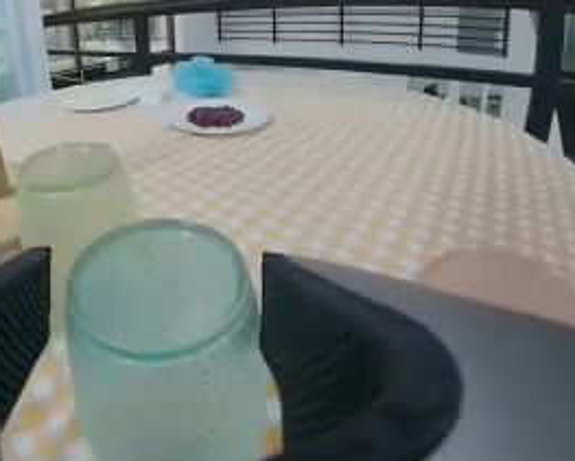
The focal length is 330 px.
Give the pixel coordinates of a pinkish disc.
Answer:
(532, 289)

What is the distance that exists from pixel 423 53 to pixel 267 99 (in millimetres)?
6519

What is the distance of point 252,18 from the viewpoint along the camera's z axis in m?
6.373

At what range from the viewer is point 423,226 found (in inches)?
11.54

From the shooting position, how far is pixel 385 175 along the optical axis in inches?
14.06

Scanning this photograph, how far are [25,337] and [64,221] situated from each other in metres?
0.074

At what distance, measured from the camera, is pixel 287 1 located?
2.664ft

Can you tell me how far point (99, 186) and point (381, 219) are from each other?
229 millimetres

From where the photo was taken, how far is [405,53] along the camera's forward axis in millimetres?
5893

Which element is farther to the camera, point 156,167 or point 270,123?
point 270,123

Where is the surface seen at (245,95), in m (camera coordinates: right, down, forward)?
(-0.067, -0.246, 0.584)

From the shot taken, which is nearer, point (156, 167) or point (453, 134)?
point (156, 167)

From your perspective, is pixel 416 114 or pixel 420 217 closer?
pixel 420 217

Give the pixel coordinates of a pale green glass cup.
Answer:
(165, 311)

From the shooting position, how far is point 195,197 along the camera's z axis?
0.302m

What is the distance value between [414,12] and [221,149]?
6653 mm

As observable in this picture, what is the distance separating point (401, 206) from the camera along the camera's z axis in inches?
12.40

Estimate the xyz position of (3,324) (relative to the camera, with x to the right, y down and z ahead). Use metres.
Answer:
(-0.063, 0.029, 0.064)

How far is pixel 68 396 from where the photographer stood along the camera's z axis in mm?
146
